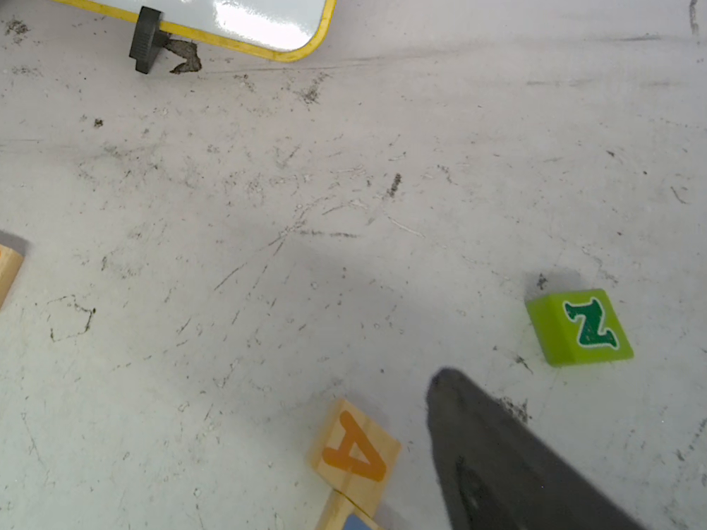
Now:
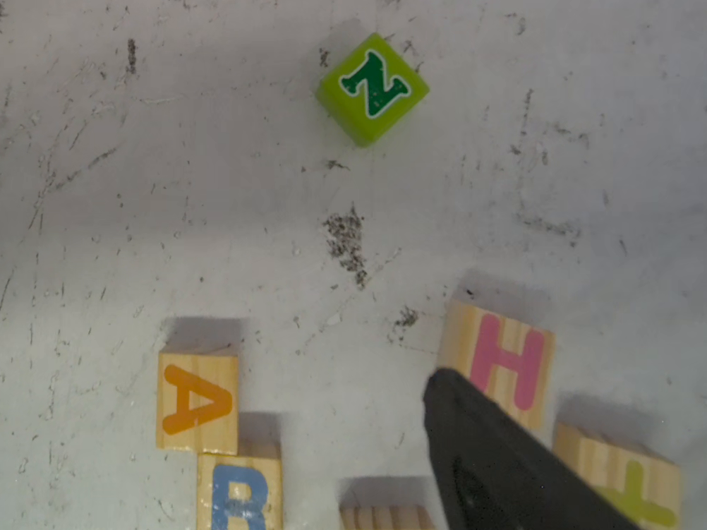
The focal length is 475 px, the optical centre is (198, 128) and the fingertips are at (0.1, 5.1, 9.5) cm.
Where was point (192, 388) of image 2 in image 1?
[357, 441]
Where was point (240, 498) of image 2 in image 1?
out of view
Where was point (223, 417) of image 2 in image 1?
[372, 481]
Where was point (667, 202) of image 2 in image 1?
out of view
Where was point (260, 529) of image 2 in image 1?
out of view
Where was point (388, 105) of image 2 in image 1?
[596, 345]
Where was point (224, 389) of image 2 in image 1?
[382, 461]
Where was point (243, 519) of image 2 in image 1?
out of view
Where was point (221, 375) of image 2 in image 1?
[383, 448]
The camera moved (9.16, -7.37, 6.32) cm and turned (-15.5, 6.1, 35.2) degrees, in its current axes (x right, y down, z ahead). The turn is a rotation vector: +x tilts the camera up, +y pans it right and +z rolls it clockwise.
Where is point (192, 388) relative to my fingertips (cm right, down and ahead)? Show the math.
Match in image 1: (357, 441)
Lens distortion: small
Without the rotation = (357, 441) rotated by (15.5, -6.1, -35.2) degrees = (387, 170)
Shift in y = 170 - 388 = -218 px
Pixels from centre = 170 - 128 = 42 px
Depth = (focal length × move down - pixels from centre × move ahead) / shift = (475 × (-7.37) - 42 × 6.32) / (-218) = (-3500.75 - 265.44) / (-218) = -3766.19 / (-218) = 17.3 cm
Right of the camera ≈ -0.2 cm
Down from the camera ≈ 8.9 cm
From the fingertips = (right, down, depth) - fingertips = (-0.2, 8.9, 17.3) - (0.1, 5.1, 9.5) = (-0.3, 3.8, 7.8) cm
Between the fingers? no
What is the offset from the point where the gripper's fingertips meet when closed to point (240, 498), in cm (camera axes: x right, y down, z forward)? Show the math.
Match in image 1: out of view, so can't triangulate
Depth by eye ≈ 16.3 cm
Right of the camera ≈ 1.5 cm
Down from the camera ≈ 11.8 cm
From the fingertips = (right, down, depth) - fingertips = (1.5, 11.8, 16.3) - (0.1, 5.1, 9.5) = (1.4, 6.7, 6.8) cm
Between the fingers? no
